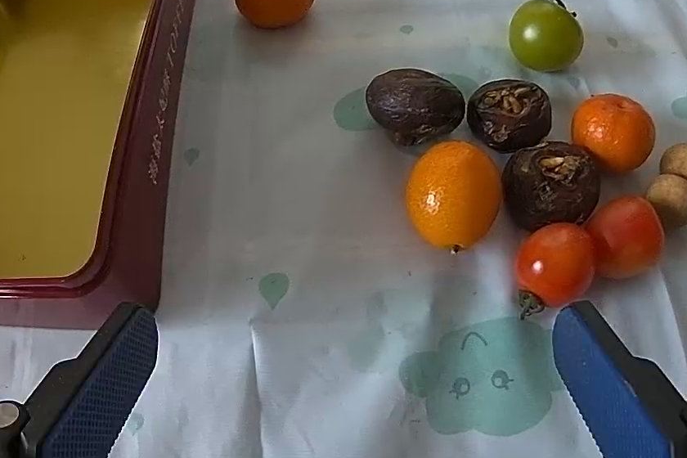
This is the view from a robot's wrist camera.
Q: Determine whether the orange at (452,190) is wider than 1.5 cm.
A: yes
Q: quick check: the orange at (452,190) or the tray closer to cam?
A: The orange is closer.
